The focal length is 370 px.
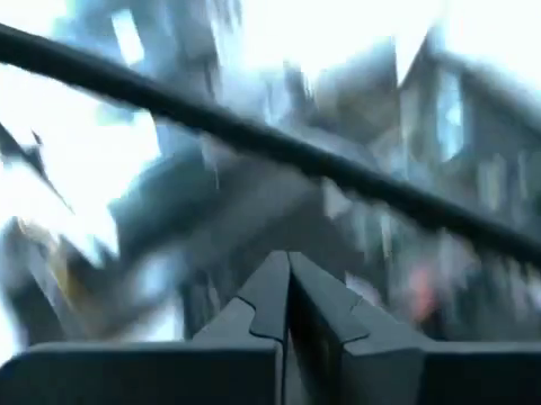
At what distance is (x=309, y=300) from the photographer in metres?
0.07

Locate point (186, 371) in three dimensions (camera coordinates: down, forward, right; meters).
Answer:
(0.016, 0.034, -0.008)

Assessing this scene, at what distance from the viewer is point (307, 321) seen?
0.08 m

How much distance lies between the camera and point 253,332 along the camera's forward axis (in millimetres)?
61

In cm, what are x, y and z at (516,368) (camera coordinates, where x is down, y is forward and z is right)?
(1.6, 3.5, 2.3)

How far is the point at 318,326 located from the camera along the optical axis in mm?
70

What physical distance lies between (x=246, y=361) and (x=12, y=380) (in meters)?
0.02

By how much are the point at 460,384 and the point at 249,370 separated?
0.067ft

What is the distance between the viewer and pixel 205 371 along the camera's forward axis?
34mm

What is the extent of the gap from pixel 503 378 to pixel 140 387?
0.04m

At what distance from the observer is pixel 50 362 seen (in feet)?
0.11

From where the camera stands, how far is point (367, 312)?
6.7cm

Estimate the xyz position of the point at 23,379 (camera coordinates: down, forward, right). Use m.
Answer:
(0.017, 0.034, -0.024)

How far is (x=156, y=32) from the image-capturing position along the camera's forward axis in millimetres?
1263

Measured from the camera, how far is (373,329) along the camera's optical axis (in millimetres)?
62
